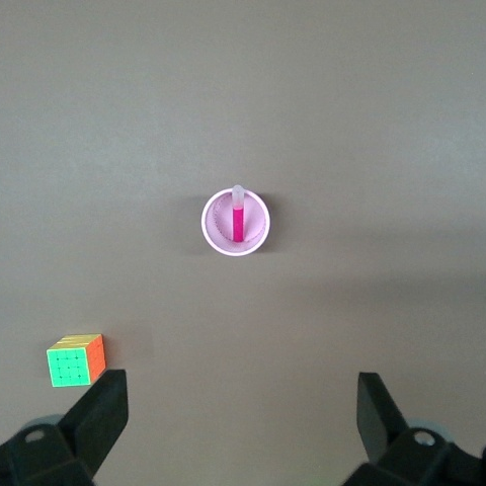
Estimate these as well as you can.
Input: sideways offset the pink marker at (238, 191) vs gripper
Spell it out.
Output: left three centimetres
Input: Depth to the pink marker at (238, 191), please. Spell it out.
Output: fifty centimetres
